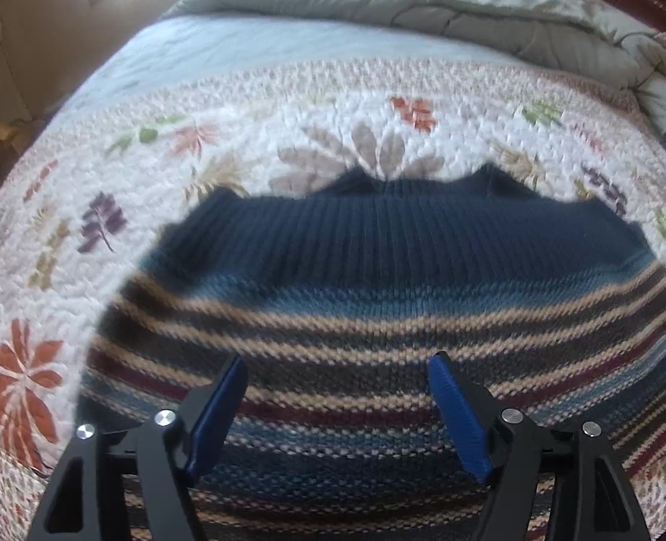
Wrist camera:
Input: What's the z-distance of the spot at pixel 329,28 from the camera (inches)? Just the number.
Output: 24
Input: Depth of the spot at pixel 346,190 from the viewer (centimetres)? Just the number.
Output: 23
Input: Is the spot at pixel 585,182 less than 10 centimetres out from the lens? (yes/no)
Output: no
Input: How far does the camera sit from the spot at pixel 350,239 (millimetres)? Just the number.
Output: 188
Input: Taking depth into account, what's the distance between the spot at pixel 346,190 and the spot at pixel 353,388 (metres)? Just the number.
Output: 0.15
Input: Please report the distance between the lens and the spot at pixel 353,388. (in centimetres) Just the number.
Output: 14
